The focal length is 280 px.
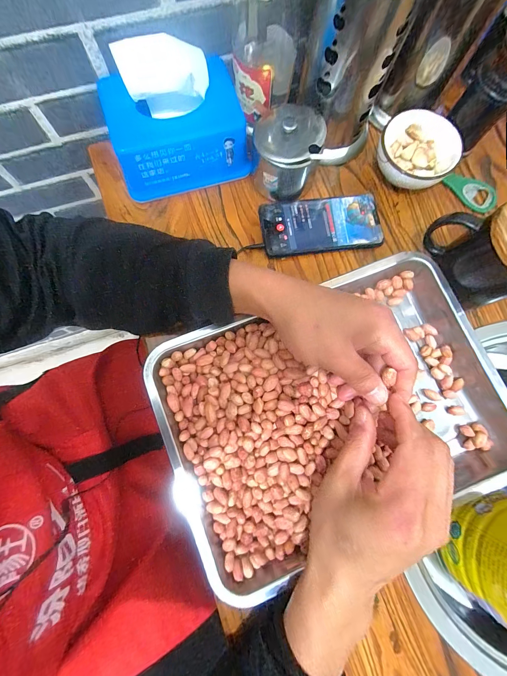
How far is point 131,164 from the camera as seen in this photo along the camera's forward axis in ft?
1.020

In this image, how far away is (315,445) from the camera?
0.916 feet

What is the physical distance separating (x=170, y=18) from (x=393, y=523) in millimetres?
491

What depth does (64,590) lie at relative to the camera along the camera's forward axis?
32.7 cm

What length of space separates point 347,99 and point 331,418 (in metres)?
0.360

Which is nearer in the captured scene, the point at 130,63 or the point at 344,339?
the point at 344,339

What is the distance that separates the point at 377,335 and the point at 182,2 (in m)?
0.380

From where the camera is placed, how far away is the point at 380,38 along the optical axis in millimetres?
269

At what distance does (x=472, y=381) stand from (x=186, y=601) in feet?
1.748

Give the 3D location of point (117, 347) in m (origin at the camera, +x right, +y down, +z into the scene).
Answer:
(-0.277, 0.019, 0.572)

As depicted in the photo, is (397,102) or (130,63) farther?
(397,102)

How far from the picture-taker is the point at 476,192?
0.387 metres

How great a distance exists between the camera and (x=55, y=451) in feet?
1.335

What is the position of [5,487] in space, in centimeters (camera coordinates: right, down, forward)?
(-24.8, 15.0, 28.2)

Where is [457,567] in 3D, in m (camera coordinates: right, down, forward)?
(0.226, 0.254, 0.311)

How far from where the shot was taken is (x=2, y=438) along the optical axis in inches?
11.41

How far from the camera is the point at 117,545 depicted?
1.426 feet

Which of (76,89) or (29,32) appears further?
(76,89)

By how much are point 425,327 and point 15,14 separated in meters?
0.509

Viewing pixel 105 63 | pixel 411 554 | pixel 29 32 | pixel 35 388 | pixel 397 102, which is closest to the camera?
pixel 411 554

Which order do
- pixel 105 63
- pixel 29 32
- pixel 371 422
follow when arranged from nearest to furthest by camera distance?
1. pixel 371 422
2. pixel 29 32
3. pixel 105 63

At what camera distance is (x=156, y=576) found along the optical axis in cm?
44.6

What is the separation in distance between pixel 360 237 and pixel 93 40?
35.5 centimetres
